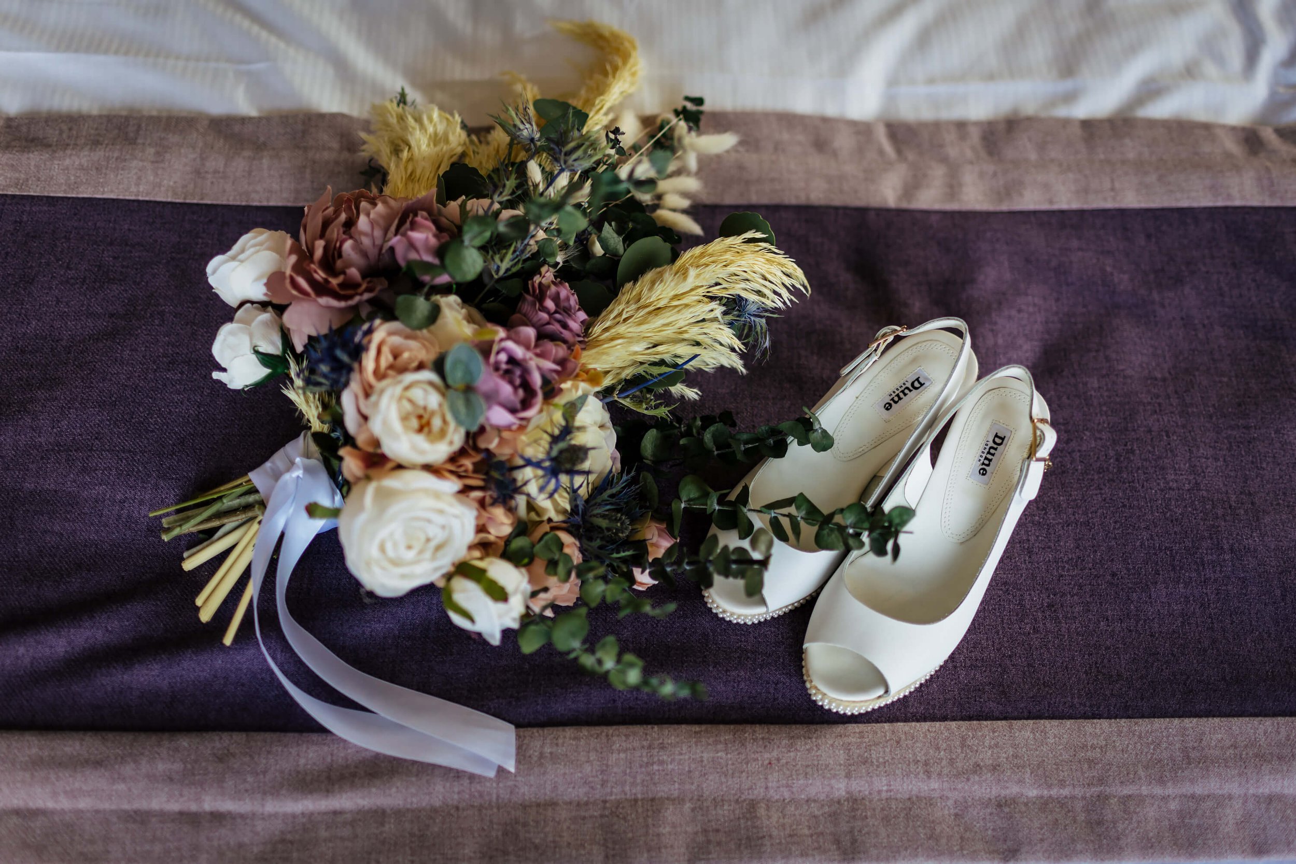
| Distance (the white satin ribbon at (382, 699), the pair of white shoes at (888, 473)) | 37.3 cm |
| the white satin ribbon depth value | 60.6 cm |
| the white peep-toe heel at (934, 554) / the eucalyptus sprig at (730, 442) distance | 18.9 cm |
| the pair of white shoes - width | 18.3 cm |
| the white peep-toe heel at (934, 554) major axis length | 26.9 cm |
